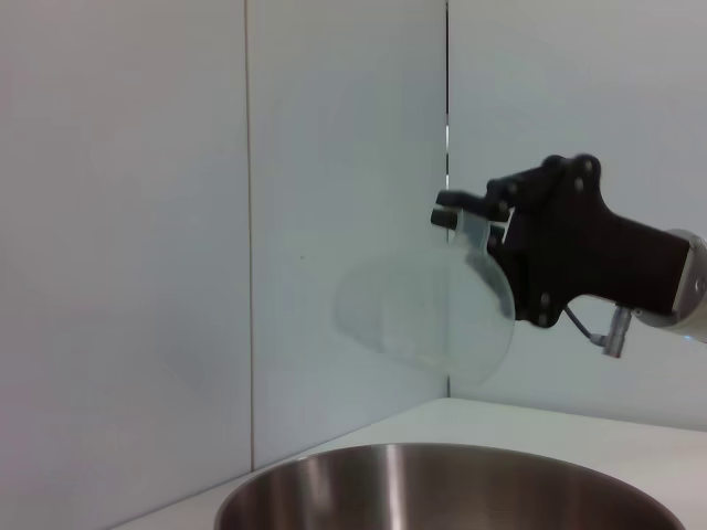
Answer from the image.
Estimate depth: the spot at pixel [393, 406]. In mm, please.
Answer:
859 mm.
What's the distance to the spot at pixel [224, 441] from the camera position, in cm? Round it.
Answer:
63 cm.
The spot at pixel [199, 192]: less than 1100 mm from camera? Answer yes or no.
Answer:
Yes.
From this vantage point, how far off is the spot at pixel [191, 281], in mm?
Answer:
590 mm.
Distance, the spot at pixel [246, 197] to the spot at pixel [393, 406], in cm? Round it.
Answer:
36 cm.
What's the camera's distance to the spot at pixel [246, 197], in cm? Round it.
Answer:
64 cm.
